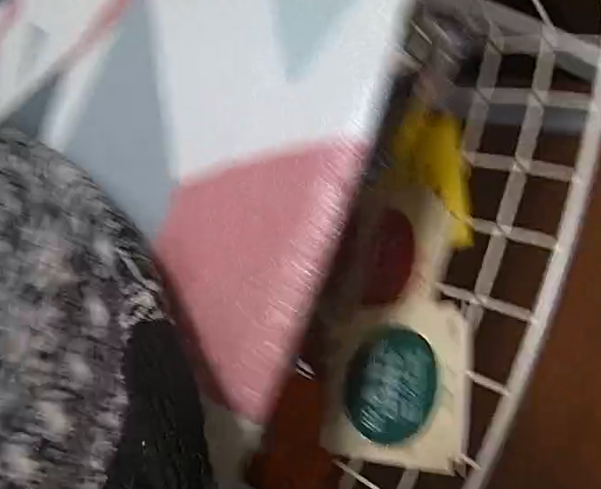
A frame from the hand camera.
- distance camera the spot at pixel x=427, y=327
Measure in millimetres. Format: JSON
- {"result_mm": 271}
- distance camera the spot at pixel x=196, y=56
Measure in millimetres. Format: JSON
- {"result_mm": 263}
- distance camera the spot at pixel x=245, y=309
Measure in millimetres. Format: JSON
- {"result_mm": 198}
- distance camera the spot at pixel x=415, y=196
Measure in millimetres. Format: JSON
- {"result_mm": 293}
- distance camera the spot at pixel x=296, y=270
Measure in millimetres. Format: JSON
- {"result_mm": 189}
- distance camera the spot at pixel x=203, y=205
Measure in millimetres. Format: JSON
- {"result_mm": 229}
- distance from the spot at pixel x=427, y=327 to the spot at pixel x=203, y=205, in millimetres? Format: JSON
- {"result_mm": 106}
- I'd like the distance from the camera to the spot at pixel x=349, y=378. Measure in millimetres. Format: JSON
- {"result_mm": 288}
